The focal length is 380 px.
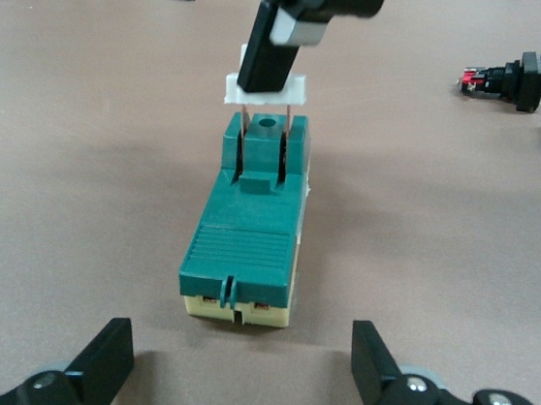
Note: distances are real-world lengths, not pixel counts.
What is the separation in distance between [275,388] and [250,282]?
40 mm

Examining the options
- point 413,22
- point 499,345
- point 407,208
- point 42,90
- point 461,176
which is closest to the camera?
point 499,345

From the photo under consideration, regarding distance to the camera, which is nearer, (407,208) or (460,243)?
(460,243)

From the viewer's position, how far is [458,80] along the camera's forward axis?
35.8 cm

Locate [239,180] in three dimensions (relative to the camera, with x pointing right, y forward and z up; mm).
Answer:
(-15, 182, 11)

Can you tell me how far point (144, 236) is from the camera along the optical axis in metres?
0.200

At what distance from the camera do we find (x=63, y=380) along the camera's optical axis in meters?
0.108

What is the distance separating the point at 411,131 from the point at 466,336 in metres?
0.172

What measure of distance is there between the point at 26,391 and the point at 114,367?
3.6 cm

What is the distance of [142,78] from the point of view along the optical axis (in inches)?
14.26

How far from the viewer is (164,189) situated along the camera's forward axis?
0.232 meters

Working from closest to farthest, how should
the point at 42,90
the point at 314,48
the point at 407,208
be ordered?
the point at 407,208 → the point at 42,90 → the point at 314,48

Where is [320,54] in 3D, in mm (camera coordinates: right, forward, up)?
(55, 413, 163)

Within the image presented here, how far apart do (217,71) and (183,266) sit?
0.916ft

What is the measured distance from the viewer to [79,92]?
339 mm

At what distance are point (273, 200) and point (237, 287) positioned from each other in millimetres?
49

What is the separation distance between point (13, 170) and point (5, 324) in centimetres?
12.9

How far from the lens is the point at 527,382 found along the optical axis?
0.465ft

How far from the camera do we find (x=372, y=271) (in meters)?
0.182

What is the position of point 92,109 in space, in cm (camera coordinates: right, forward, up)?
(-15.1, 31.4, 7.8)

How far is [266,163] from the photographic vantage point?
18.9 cm

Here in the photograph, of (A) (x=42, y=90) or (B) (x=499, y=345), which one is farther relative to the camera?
(A) (x=42, y=90)

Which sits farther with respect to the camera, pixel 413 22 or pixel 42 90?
pixel 413 22
